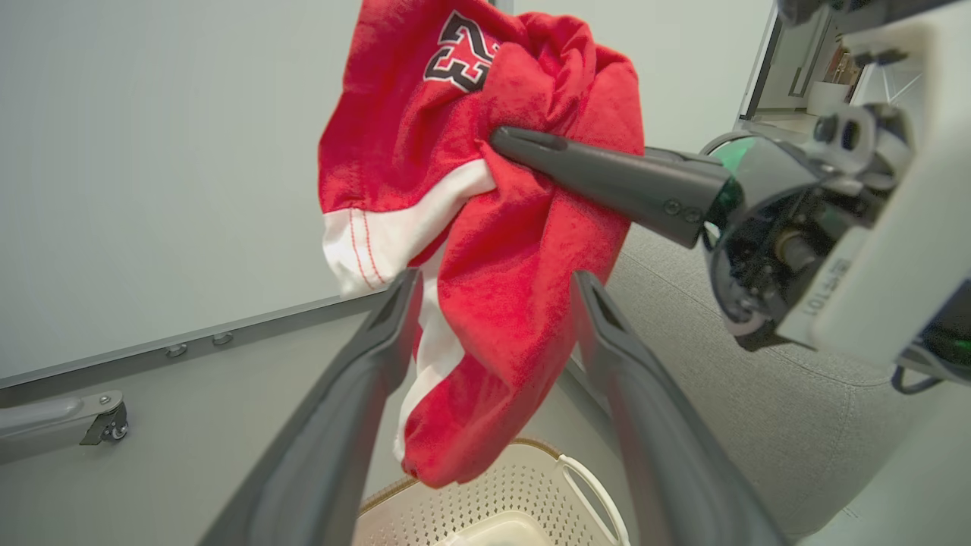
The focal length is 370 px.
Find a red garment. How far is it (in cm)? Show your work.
Location: (463, 69)
Edge pixels: (324, 218), (608, 271)
Size in the image = √((608 − 324)² + (271 − 218)²) = 289 px
Physical size ≈ 10.2 cm
Depth = focal length × physical size ÷ size in the image = 370 × 10.2 ÷ 289 = 13.1 cm
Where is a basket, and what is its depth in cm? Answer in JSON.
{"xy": [520, 506], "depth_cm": 51.6}
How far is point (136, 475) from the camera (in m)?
0.54
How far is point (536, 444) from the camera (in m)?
0.46
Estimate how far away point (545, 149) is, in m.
0.12
